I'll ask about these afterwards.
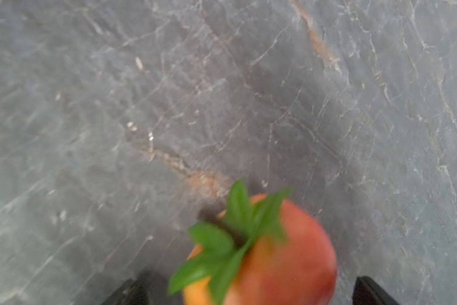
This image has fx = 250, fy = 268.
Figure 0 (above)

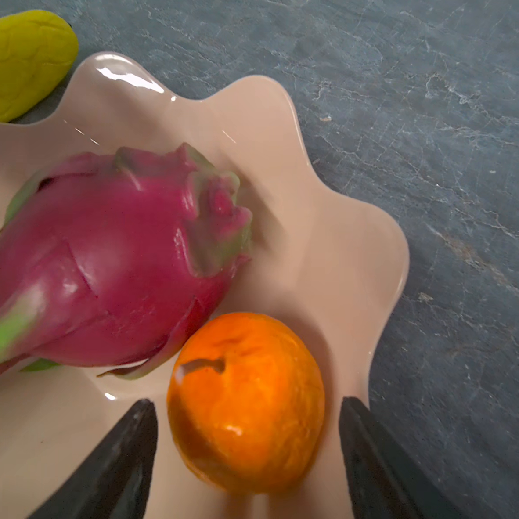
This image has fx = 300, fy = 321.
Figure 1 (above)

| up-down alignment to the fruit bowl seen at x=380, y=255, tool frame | up 3.3 centimetres |
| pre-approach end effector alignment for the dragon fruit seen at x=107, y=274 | left 4.6 centimetres, then up 3.7 centimetres |
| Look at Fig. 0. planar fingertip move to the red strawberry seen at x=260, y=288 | right 0.4 centimetres, then up 2.1 centimetres |
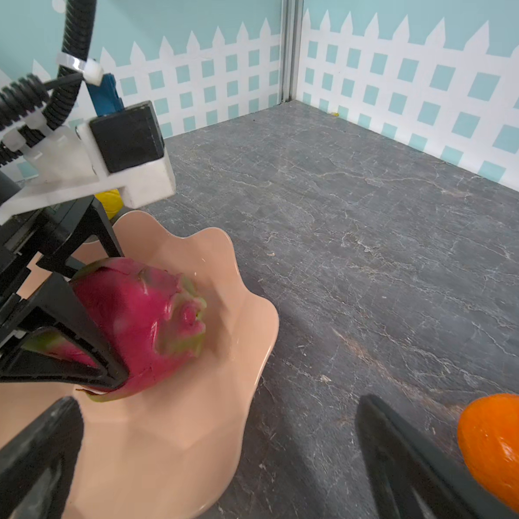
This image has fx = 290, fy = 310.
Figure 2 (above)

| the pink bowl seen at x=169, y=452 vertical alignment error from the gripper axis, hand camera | down 10.8 centimetres |
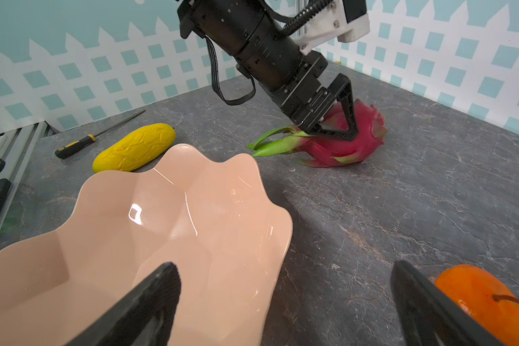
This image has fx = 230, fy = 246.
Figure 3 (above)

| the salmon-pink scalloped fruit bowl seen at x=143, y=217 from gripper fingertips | 24.5 centimetres |
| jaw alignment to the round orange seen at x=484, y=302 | right 14.9 centimetres, then down 8.3 centimetres |
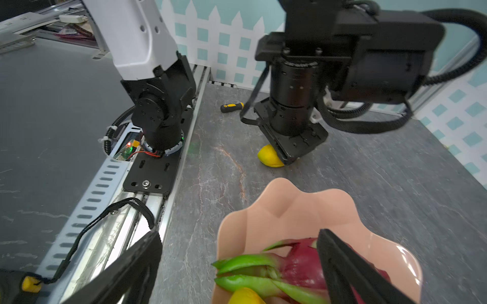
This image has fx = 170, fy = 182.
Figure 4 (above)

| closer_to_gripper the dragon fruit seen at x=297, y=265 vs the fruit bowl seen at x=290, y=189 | the dragon fruit |
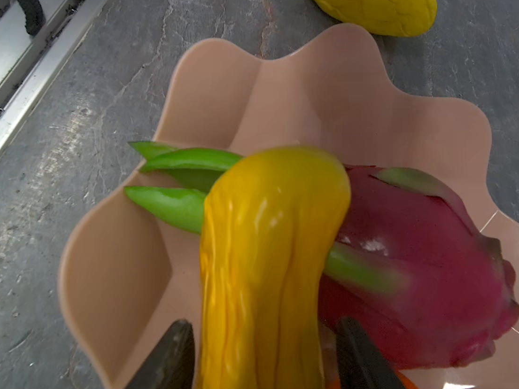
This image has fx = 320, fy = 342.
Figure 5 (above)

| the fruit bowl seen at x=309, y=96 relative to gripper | right 3.0 centimetres, then up 3.2 centimetres, then forward 13.0 centimetres |
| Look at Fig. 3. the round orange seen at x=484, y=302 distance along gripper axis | 3.8 centimetres |
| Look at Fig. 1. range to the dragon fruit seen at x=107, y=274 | 9.8 centimetres |
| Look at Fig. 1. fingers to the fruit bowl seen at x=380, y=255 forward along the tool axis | 4.3 centimetres |
